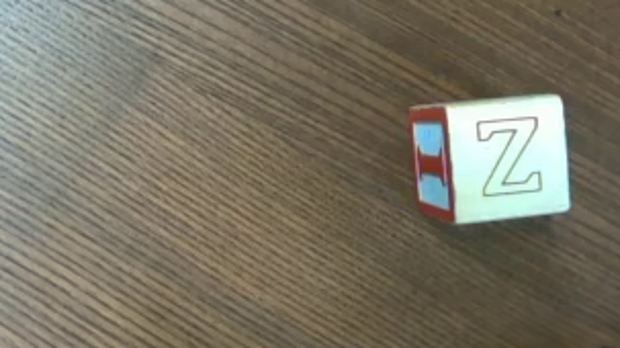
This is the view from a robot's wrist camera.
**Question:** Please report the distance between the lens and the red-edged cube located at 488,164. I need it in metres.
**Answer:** 0.17 m

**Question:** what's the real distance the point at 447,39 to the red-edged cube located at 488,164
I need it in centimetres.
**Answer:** 5 cm

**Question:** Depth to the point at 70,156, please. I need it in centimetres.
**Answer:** 18 cm

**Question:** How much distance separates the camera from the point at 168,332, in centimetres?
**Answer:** 19 cm

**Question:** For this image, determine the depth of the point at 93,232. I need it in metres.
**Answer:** 0.18 m

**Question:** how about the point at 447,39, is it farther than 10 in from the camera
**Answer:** no

